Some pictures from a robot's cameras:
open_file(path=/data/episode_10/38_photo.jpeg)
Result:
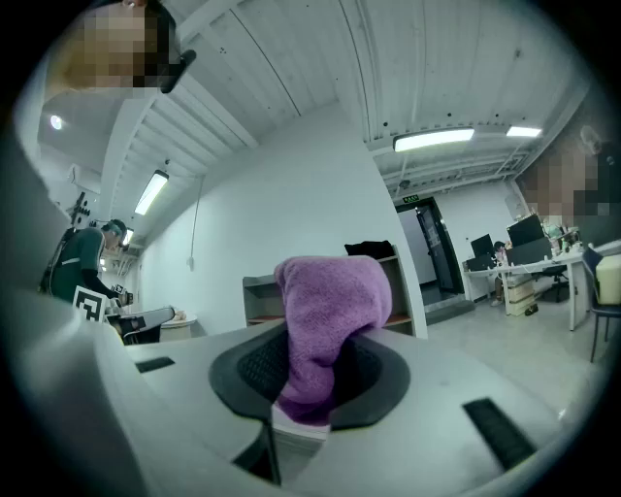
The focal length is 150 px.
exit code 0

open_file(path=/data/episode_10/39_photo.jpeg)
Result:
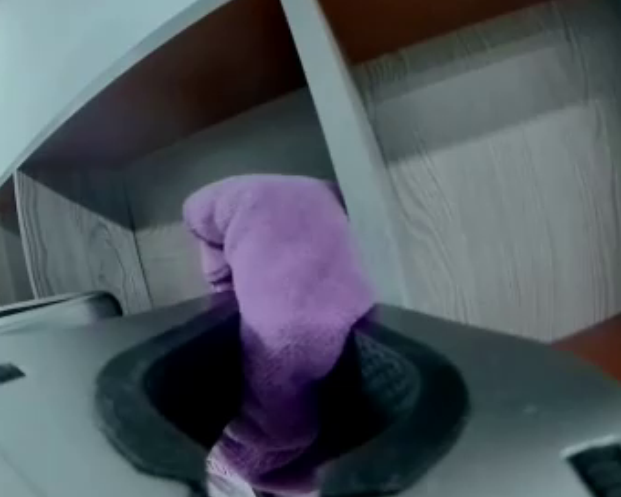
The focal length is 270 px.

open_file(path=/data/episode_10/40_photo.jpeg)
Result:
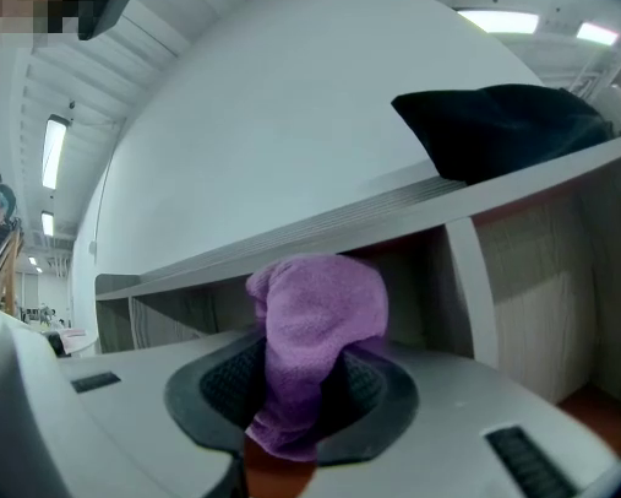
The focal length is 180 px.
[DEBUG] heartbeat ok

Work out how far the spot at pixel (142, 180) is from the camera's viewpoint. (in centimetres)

About 48.1 cm.

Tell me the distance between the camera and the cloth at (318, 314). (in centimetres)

About 8.1 cm.

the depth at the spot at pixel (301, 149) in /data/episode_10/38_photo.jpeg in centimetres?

About 113.2 cm.

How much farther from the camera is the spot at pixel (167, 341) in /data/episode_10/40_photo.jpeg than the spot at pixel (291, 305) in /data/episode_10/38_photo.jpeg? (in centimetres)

11.1 cm.

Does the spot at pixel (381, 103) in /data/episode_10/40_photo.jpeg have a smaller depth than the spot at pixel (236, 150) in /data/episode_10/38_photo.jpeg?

Yes.

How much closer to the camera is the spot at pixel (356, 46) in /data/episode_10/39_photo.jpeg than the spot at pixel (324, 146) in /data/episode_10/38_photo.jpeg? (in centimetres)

88.7 cm.

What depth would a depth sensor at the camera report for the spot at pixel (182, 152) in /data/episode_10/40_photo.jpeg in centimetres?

About 38.1 cm.

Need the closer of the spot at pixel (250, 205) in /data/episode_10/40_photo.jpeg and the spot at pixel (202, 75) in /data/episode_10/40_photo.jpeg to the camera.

The spot at pixel (250, 205) in /data/episode_10/40_photo.jpeg.

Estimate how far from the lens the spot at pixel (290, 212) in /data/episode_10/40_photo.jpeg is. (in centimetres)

About 24.5 cm.

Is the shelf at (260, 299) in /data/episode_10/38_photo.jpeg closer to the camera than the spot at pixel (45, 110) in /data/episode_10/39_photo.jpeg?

No.

